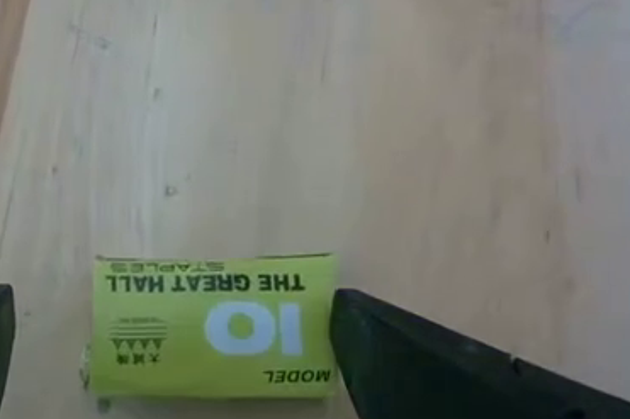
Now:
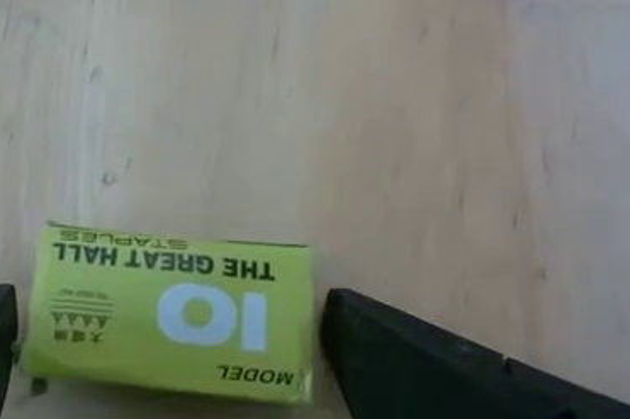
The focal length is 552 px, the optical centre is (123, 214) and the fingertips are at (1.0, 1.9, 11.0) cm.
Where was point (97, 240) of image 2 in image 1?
[144, 269]
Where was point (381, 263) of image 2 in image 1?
[410, 275]
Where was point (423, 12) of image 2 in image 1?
[464, 39]
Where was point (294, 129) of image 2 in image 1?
[335, 149]
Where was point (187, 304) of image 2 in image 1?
[230, 320]
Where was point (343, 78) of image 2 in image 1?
[381, 102]
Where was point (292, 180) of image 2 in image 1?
[331, 197]
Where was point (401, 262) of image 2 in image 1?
[430, 274]
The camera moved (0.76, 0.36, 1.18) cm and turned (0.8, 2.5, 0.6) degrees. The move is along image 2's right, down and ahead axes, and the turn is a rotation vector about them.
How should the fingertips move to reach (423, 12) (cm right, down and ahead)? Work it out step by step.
Same point in image 1: (464, 39)
Lens distortion: small
Corrected for the turn = (464, 39) rotated by (-0.8, -2.5, -0.6) degrees = (428, 48)
Shift in y = 48 − 12 = 36 px
Pixels from centre = 48 − 214 = -166 px
Depth = (focal length × move down − pixels from centre × move ahead) / shift = (552 × 0.36 − (-166) × 1.18) / 36 = (198.72 − (-195.88)) / 36 = 394.6 / 36 = 11.0 cm
Right of the camera = (x − centre x) × depth / focal length = (423 − 123) × 11.0 / 552 = 6.0 cm
Down from the camera = (y − centre y) × depth / focal length = (12 − 214) × 11.0 / 552 = -4.0 cm
From the fingertips = (right, down, depth) − fingertips = (6.0, -4.0, 11.0) − (1.0, 1.9, 11.0) = (5.0, -5.9, 0.0) cm
Between the fingers? no
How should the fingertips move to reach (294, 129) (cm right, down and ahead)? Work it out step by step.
Same point in image 1: (335, 149)
Lens distortion: small
Corrected for the turn = (335, 149) rotated by (-0.8, -2.5, -0.6) degrees = (307, 156)
Shift in y = 156 − 129 = 27 px
Pixels from centre = 156 − 214 = -58 px
Depth = (focal length × move down − pixels from centre × move ahead) / shift = (552 × 0.36 − (-58) × 1.18) / 27 = (198.72 − (-68.44)) / 27 = 267.16 / 27 = 9.9 cm
Right of the camera = (x − centre x) × depth / focal length = (294 − 123) × 9.9 / 552 = 3.1 cm
Down from the camera = (y − centre y) × depth / focal length = (129 − 214) × 9.9 / 552 = -1.5 cm
From the fingertips = (right, down, depth) − fingertips = (3.1, -1.5, 9.9) − (1.0, 1.9, 11.0) = (2.1, -3.4, -1.1) cm
Between the fingers? no
